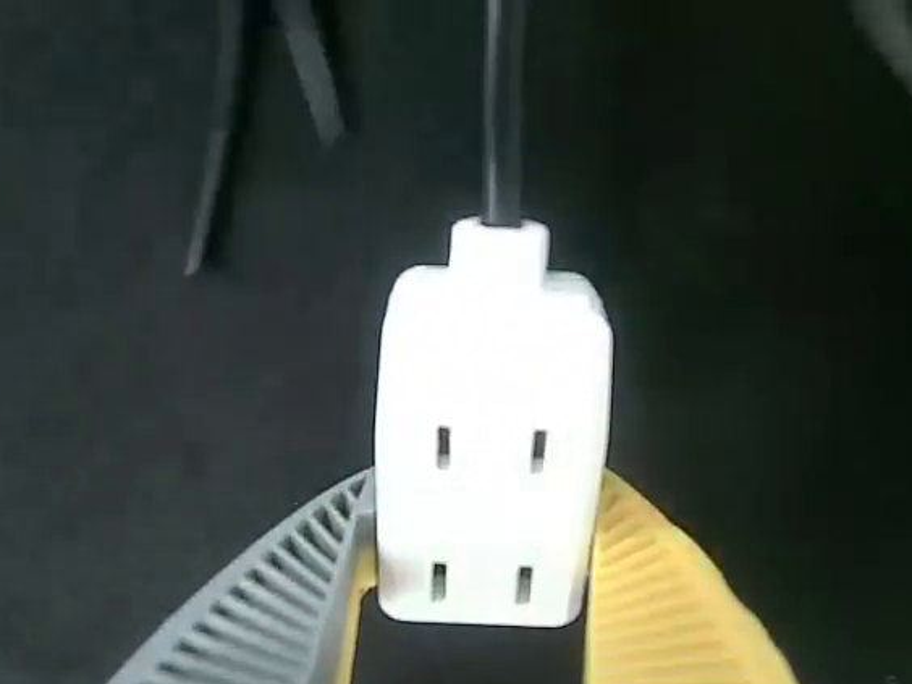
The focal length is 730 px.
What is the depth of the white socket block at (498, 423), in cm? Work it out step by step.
Physical size ~ 3.1 cm
Opposite edges: (375, 417), (606, 429)
Size in pixels = sqrt((606 - 375)**2 + (429 - 417)**2) = 231 px
Depth = focal length * physical size / size in pixels = 730 * 3.1 / 231 = 9.8 cm
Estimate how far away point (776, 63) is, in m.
0.12
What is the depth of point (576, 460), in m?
0.10
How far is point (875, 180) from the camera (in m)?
0.13
